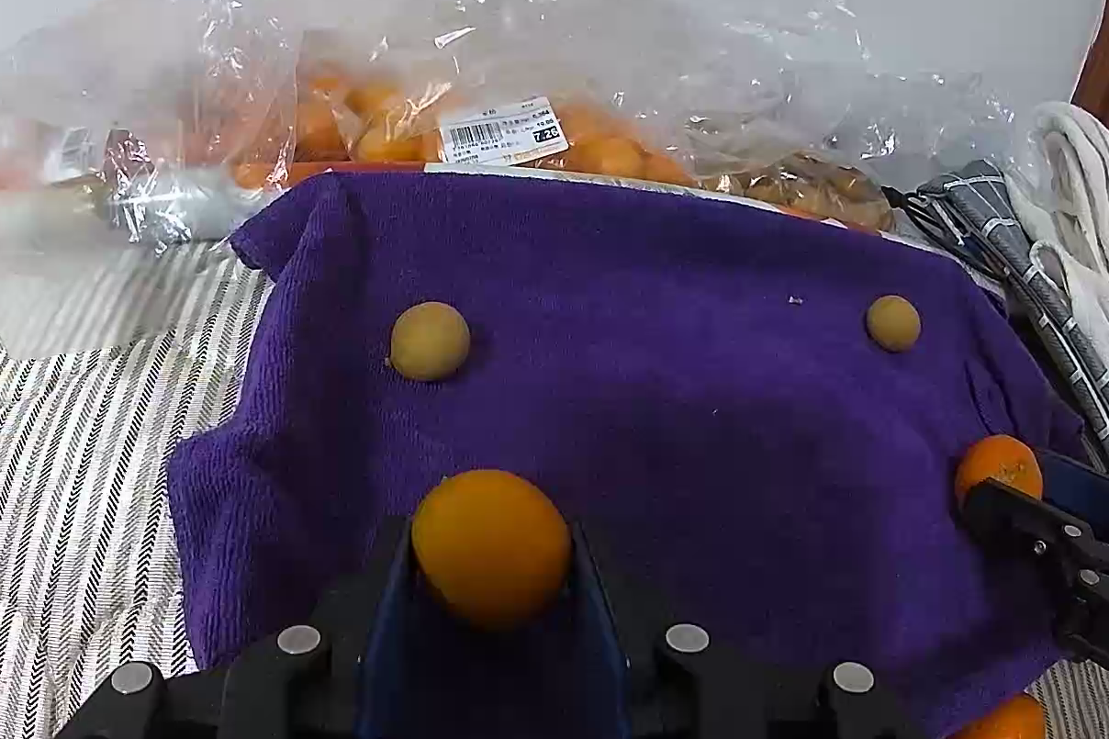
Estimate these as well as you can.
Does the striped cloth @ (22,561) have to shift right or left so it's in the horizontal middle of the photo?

right

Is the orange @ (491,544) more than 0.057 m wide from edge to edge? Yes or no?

no

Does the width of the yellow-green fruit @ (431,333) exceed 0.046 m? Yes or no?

no

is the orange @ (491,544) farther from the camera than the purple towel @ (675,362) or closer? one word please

closer

